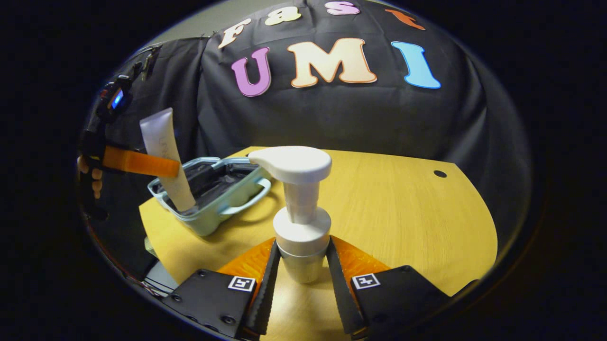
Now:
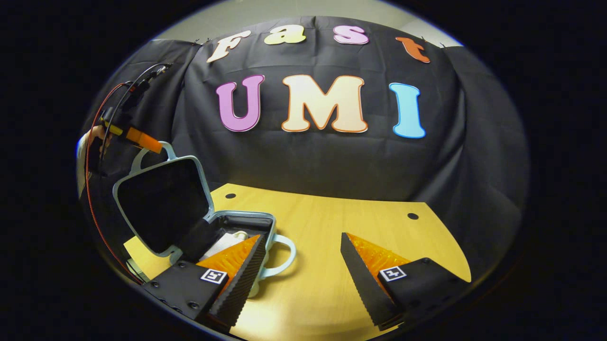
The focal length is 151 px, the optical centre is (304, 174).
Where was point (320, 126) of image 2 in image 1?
[328, 79]
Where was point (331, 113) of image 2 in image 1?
[337, 68]
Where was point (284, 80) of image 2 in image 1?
[289, 48]
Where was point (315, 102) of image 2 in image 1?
[319, 61]
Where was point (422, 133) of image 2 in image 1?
[437, 84]
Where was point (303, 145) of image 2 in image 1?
[314, 98]
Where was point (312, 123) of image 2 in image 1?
[319, 78]
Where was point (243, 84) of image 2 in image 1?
[253, 57]
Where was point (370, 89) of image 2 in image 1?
[372, 47]
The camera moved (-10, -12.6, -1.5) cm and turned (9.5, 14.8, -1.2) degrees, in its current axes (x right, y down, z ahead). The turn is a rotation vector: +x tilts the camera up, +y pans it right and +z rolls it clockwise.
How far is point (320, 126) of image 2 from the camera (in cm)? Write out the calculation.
Same point in image 1: (328, 79)
Lens distortion: too large to triangulate
Estimated depth ~ 60.3 cm
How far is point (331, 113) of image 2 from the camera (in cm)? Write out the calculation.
Same point in image 1: (337, 68)
Lens distortion: too large to triangulate
Estimated depth ~ 58.0 cm
